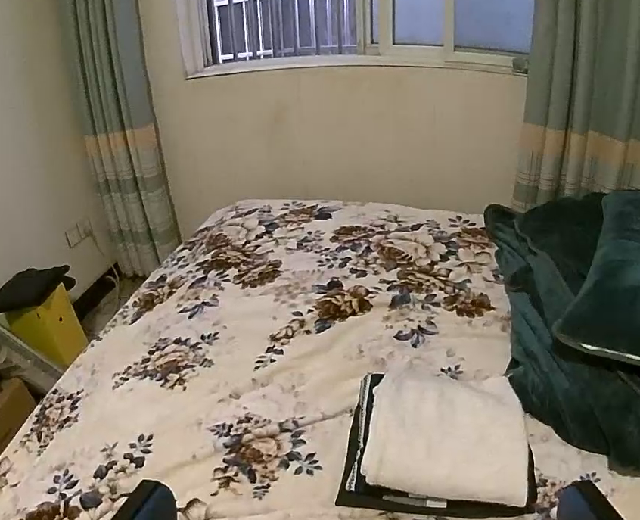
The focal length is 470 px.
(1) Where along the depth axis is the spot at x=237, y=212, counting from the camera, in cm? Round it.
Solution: about 158 cm
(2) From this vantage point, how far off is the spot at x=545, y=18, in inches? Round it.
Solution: about 45 in
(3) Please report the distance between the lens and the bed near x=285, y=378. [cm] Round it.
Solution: about 87 cm
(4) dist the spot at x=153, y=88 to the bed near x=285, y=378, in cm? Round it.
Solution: about 143 cm
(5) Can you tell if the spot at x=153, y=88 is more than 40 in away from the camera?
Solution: yep
